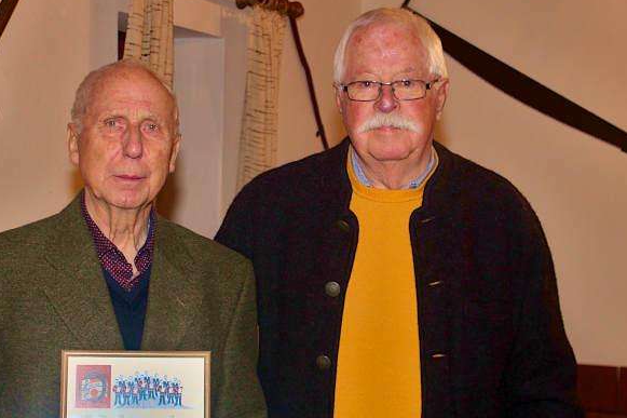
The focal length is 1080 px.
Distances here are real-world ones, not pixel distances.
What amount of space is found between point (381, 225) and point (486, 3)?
3577 millimetres

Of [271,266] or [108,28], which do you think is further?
[108,28]

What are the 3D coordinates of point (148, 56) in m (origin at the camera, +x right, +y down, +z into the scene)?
(-0.55, -0.50, 3.60)

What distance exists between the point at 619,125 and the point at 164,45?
2491 millimetres

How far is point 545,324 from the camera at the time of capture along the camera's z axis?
6.82ft

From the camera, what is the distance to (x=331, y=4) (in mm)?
5305

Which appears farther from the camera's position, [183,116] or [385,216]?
[183,116]

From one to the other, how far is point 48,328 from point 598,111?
3987 millimetres

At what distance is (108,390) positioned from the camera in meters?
1.64

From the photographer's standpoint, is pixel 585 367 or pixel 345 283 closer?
pixel 345 283

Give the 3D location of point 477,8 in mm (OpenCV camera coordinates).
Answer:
(821, -1003, 5422)

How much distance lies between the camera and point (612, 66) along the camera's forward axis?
5.18m

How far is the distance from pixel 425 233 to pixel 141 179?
570mm

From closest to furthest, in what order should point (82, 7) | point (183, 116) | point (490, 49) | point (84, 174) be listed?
point (84, 174)
point (82, 7)
point (183, 116)
point (490, 49)

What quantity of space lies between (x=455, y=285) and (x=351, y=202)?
260 mm

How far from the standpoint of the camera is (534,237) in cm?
211

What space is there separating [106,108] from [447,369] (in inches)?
30.4

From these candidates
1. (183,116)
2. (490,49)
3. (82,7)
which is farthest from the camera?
(490,49)

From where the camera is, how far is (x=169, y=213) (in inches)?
172

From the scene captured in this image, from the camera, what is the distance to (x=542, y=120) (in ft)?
17.4

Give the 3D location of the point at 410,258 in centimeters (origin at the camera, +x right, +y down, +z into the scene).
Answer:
(18, 9, 204)

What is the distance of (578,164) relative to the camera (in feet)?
17.2

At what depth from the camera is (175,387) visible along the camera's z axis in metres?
1.68
